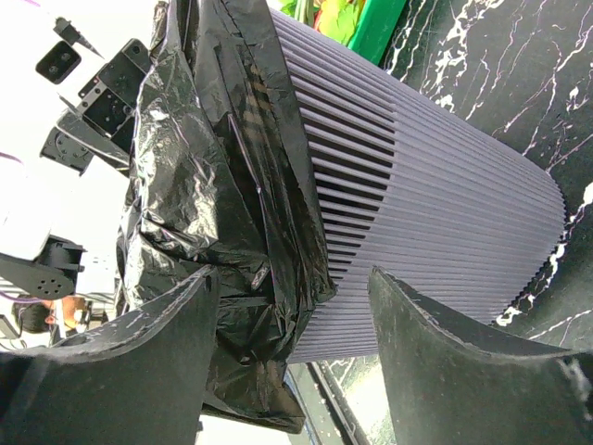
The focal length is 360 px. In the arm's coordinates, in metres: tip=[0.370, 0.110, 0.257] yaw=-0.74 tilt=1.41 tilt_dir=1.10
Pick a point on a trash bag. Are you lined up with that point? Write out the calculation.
Trash bag: at (220, 197)
Going straight down, the gripper lands at: (295, 273)
Error right in the image ~ 0.010 m, after correcting for the viewing angle (in raw pixels, the point is left of the landing spot)
Error up in the image ~ 0.021 m
Image right, in the arm's axes = (cos(yaw), sin(yaw)) = (cos(-0.74), sin(-0.74)) = (0.738, -0.674)
Image up, in the arm's axes = (-sin(yaw), cos(yaw)) = (0.674, 0.738)
Move = error right * image right + error up * image up = 0.010 * (0.738, -0.674) + 0.021 * (0.674, 0.738) = (0.022, 0.009) m
New position = tip + move = (0.370, 0.110) + (0.022, 0.009) = (0.392, 0.119) m
Length of the move = sqrt(0.022**2 + 0.009**2) = 0.024 m
Lined up (within 0.02 m)? 0.024 >= 0.02, so no
